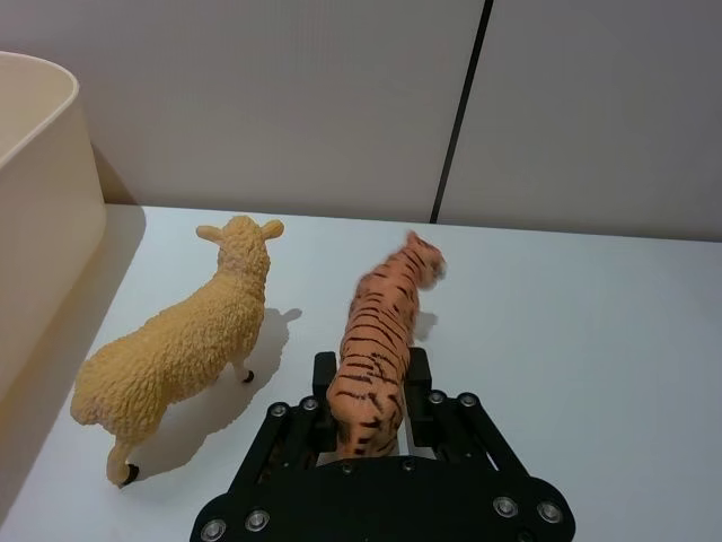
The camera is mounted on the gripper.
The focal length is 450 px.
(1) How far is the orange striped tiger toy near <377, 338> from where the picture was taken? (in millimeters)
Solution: about 158 mm
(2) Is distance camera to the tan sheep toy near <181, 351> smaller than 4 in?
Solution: nope
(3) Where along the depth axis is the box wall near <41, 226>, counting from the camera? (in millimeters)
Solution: about 168 mm
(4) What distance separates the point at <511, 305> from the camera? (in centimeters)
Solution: about 24.7 cm
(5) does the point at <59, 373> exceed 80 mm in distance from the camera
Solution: yep
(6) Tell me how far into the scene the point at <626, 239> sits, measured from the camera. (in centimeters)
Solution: about 30.4 cm
